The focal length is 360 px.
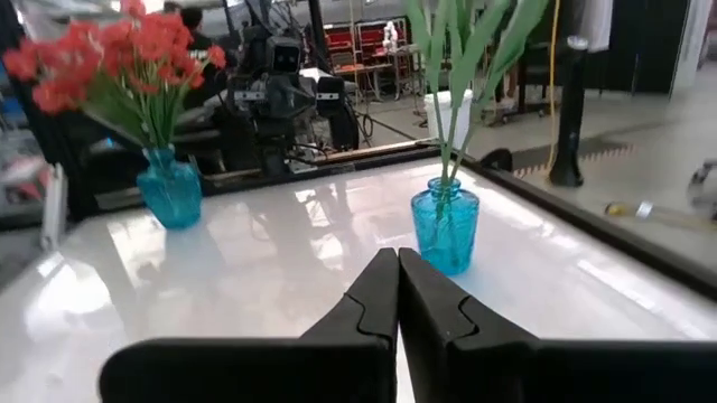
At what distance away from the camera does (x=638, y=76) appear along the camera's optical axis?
16.628 ft

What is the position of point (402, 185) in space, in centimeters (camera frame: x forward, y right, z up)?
(66.4, 7.3, 3.5)

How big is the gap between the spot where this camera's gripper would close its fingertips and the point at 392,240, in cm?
37.2

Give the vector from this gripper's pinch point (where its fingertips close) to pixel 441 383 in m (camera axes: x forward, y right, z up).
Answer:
(-0.046, 0.003, -0.013)

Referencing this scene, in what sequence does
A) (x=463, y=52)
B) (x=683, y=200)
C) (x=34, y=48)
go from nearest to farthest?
(x=463, y=52) < (x=34, y=48) < (x=683, y=200)

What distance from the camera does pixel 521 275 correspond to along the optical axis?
1.236 ft

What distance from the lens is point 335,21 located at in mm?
4837

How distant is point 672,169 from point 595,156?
1.936ft

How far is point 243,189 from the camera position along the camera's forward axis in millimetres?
735

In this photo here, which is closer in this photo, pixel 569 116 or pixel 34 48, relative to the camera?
pixel 34 48

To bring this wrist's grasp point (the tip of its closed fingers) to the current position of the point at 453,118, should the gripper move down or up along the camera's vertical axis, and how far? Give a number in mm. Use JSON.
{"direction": "up", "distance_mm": 97}

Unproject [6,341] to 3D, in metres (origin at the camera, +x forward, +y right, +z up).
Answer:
(0.368, -0.366, -0.141)

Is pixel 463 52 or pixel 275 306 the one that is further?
pixel 275 306

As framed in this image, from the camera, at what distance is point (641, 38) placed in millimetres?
4917

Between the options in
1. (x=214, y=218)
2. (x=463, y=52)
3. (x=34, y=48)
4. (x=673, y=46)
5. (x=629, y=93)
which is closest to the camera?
(x=463, y=52)

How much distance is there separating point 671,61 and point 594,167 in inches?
124.59

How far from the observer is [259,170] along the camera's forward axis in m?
0.797

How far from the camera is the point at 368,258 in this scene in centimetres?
44.4

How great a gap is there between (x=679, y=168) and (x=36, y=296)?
149.35 inches

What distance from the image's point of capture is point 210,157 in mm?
1145

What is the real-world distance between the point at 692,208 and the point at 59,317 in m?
3.015

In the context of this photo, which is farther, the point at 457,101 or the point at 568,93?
the point at 568,93

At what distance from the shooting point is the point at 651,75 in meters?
4.950

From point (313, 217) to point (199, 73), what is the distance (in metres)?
0.275

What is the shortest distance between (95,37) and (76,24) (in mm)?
31

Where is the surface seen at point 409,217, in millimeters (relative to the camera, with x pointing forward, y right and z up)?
(535, 69, -20)

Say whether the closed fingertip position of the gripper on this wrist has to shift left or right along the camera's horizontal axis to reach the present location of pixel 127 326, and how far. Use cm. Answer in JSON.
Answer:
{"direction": "left", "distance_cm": 25.4}
